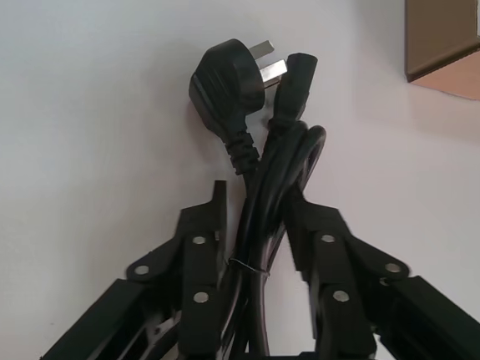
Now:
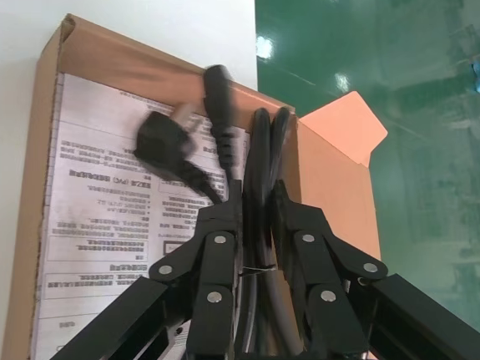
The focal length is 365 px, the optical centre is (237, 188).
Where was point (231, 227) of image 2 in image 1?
on the gripper
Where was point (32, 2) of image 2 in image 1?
out of view
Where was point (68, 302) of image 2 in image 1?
out of view
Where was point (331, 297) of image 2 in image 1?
on the gripper
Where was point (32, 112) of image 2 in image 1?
out of view
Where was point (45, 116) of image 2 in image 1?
out of view
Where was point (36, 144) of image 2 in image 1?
out of view
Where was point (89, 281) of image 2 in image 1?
out of view
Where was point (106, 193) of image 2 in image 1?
out of view
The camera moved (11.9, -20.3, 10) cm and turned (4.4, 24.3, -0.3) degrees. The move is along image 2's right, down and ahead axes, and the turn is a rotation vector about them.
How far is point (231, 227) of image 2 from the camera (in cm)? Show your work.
Same point in image 1: it moves with the camera, so can't triangulate
Estimated depth ≈ 11.8 cm
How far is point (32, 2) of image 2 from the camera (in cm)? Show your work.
Same point in image 1: out of view, so can't triangulate
Estimated depth ≈ 22.0 cm
